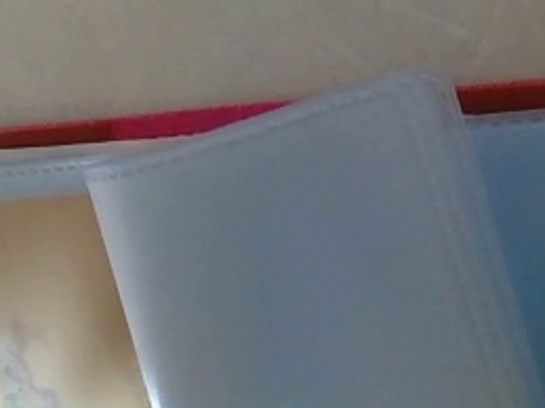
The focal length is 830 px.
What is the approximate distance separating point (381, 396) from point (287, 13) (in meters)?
0.047

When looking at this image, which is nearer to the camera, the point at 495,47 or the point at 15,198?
the point at 495,47

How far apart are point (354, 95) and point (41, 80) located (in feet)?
0.171

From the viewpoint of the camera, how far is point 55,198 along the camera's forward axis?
0.117 meters

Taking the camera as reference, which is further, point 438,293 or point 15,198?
point 15,198

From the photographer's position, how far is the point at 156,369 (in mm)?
104

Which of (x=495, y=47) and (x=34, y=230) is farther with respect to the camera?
(x=34, y=230)

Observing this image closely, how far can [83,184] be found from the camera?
0.116 m

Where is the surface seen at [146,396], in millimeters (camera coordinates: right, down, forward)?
(-17, 27, 116)

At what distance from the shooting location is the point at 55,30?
11.8 centimetres

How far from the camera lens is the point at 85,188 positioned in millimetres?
115

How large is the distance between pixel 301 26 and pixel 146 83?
0.025 m

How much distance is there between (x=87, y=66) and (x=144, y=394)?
4.7cm

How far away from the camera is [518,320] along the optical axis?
0.093m

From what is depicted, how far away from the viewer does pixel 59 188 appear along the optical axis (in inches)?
4.63

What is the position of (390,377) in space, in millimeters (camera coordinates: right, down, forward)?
(14, 20, 96)

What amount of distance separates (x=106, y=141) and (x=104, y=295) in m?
0.022

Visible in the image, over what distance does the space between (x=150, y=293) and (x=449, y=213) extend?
0.037 metres

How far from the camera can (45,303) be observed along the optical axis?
0.121 m

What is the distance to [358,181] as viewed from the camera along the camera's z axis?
92 millimetres

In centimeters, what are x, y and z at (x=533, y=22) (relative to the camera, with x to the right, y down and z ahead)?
(2.8, -2.0, 8.8)
